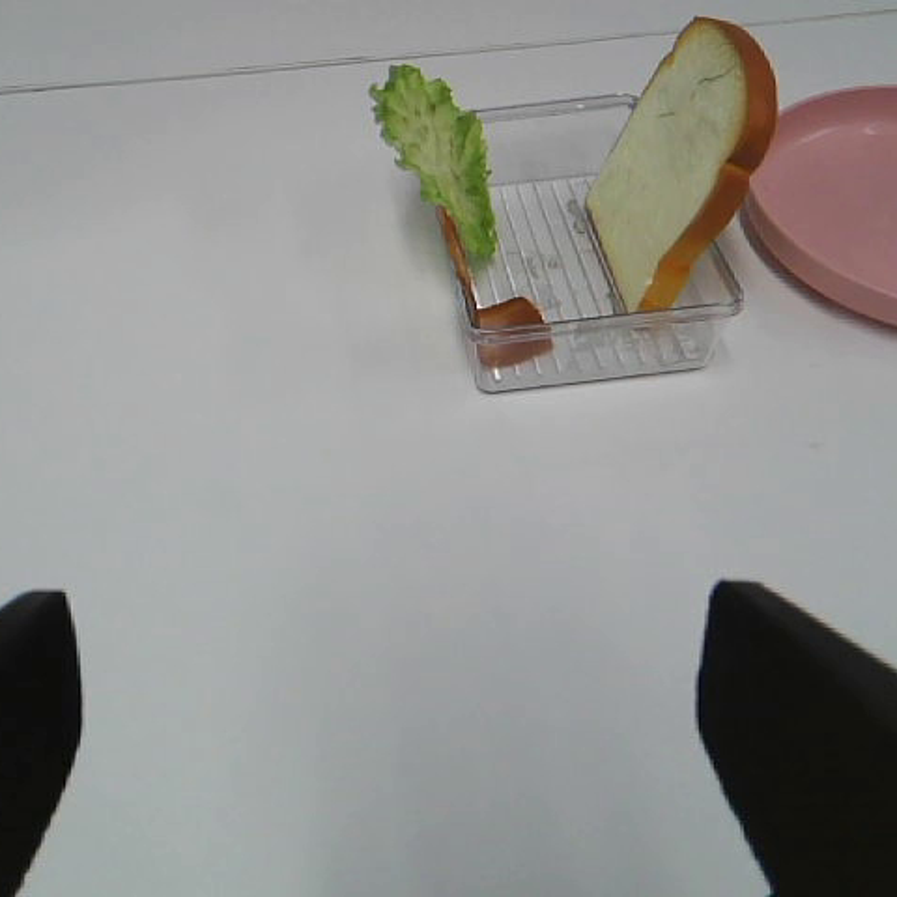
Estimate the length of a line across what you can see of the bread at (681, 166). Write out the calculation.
Actual size ≈ 13.7 cm
Edge pixels: (616, 286), (751, 38)
Size in pixels = √((751 − 616)² + (286 − 38)²) = 282 px
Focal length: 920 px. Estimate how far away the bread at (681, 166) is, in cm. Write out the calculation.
Depth = focal length × actual size / size in pixels = 920 × 13.7 / 282 = 44.7 cm
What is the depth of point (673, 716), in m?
0.362
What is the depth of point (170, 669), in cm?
38.2
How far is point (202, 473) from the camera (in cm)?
44.8
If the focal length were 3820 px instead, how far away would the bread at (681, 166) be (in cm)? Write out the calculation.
Depth = focal length × actual size / size in pixels = 3820 × 13.7 / 282 = 185.6 cm
